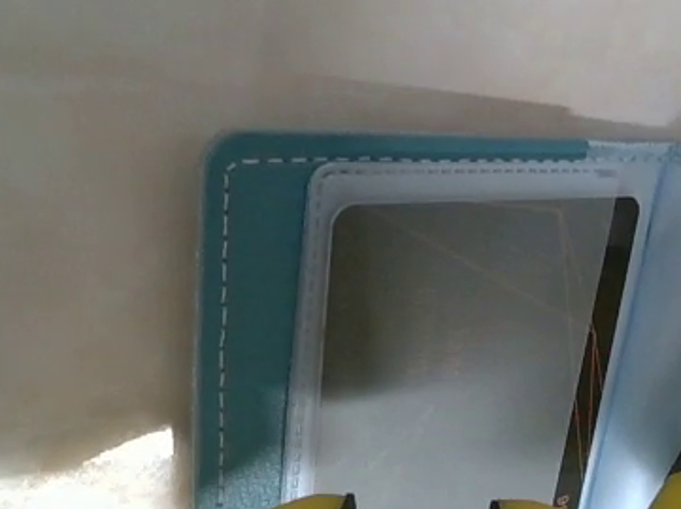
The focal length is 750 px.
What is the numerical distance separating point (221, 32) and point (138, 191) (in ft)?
0.072

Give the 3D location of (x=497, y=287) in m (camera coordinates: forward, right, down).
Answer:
(0.108, 0.023, 0.005)

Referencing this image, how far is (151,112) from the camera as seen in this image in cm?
9.2

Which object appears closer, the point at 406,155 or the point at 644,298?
the point at 406,155

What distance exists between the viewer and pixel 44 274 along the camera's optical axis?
0.094m

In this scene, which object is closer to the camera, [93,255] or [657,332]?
[93,255]

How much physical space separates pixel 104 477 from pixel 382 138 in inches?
2.37

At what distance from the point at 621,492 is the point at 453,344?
0.177ft

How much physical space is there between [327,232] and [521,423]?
0.049 metres

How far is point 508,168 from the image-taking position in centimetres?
10.2

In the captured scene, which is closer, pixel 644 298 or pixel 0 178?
pixel 0 178

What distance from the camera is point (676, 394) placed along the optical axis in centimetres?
12.5

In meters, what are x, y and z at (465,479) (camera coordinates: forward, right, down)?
(0.117, 0.020, 0.036)

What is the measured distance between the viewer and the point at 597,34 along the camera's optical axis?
0.110m

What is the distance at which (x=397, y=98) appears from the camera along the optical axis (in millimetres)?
102

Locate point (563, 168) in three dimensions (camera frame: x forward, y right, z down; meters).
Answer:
(0.106, 0.033, -0.013)

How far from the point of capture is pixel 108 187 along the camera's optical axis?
93 millimetres

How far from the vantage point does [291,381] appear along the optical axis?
100mm

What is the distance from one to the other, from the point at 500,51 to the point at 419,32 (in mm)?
13

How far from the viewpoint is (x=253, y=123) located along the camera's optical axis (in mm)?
97

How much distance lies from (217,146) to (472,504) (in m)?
0.071
